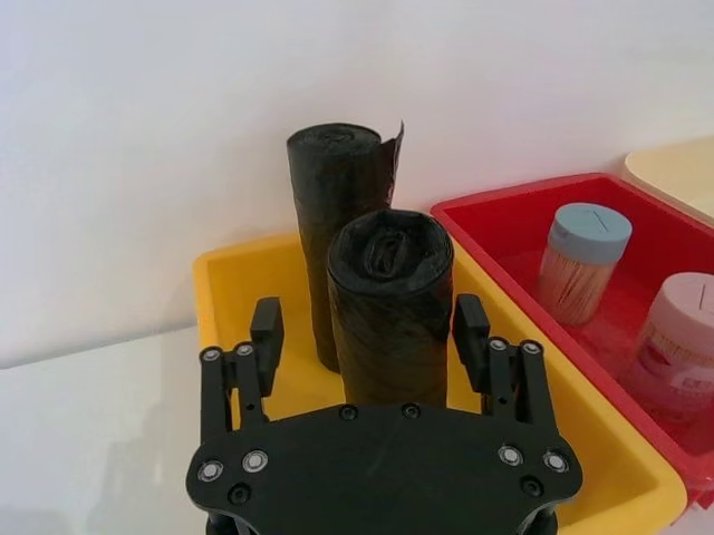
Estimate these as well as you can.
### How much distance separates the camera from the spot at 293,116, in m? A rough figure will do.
Maybe 0.30m.

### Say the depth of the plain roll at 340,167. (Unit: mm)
Depth: 210mm.

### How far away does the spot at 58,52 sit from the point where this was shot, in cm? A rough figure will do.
Close to 24cm.

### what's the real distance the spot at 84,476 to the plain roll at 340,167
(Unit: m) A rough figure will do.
approx 0.24m

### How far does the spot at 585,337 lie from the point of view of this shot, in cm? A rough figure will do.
It's roughly 33cm from the lens.

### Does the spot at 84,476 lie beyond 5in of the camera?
Yes.

